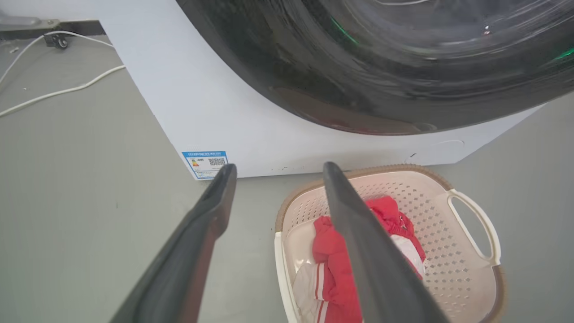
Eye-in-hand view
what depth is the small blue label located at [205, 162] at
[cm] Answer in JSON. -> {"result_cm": 40.1}
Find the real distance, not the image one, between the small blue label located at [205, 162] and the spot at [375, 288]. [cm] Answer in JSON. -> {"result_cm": 38.7}
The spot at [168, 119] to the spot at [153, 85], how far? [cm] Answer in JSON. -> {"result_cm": 6.1}
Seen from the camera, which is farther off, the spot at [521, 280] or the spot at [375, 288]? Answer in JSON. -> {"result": "spot at [521, 280]"}
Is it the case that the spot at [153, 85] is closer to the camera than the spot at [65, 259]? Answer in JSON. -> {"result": true}
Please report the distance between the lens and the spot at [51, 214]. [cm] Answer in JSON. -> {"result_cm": 44.3}
